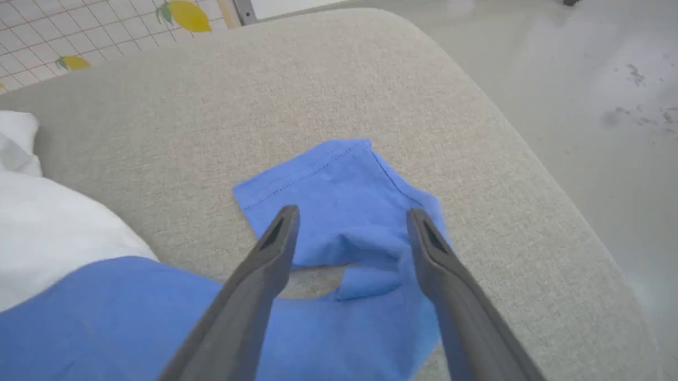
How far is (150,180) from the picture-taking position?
209 mm

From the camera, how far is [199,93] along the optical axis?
27.3cm

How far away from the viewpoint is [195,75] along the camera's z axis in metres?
0.29

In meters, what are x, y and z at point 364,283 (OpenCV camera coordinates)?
(0.014, 0.052, 0.153)

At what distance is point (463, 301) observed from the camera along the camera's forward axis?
0.226 feet

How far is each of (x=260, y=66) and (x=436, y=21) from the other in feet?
3.60

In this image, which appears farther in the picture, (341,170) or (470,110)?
(470,110)

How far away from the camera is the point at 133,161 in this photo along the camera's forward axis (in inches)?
8.75

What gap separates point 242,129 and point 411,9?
3.932 ft

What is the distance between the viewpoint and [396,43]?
0.989 ft

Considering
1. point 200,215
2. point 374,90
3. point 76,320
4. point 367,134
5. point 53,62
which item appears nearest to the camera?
point 76,320

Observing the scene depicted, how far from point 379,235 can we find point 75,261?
7.11 inches

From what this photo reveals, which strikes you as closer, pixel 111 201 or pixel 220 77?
pixel 111 201

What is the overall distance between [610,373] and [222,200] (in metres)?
0.24

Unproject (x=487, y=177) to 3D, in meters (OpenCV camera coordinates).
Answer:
(0.105, -0.009, 0.191)

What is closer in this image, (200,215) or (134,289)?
(134,289)

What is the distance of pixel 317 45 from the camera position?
12.23 inches

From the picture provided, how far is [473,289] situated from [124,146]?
11.07 inches

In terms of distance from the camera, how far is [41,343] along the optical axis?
5.00 inches

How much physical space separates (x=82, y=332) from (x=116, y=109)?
8.87 inches

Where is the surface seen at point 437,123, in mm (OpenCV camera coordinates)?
(81, -55, 224)

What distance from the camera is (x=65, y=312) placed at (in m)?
0.13

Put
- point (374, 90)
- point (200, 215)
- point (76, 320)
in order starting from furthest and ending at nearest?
point (374, 90) → point (200, 215) → point (76, 320)
